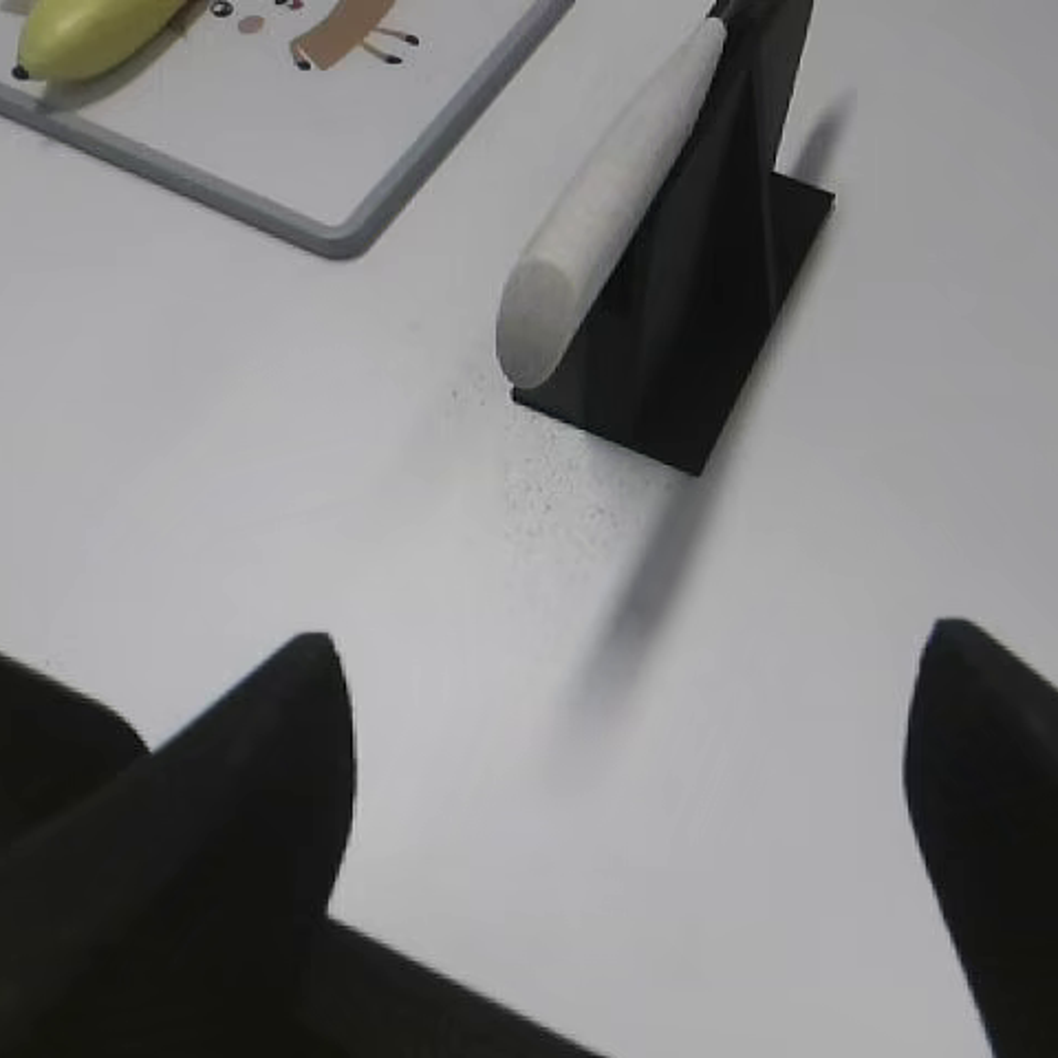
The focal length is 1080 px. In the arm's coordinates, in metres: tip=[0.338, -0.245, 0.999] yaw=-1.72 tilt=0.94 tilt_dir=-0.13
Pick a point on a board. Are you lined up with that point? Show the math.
Board: at (276, 111)
Where the gripper would land if it went straight down: (658, 958)
Error right in the image ≈ -0.155 m
Error up in the image ≈ 0.337 m
Image right, in the arm's axes = (cos(yaw), sin(yaw)) = (cos(-1.72), sin(-1.72)) = (-0.149, -0.989)
Image up, in the arm's axes = (-sin(yaw), cos(yaw)) = (0.989, -0.149)
Move = error right × image right + error up × image up = -0.155 × (-0.149, -0.989) + 0.337 × (0.989, -0.149) = (0.356, 0.103) m
Target = tip + move = (0.338, -0.245) + (0.356, 0.103) = (0.694, -0.142) m
Length of the move = √(0.356² + 0.103²) = 0.371 m
Lined up (within 0.02 m)? 0.371 ≥ 0.02, so no
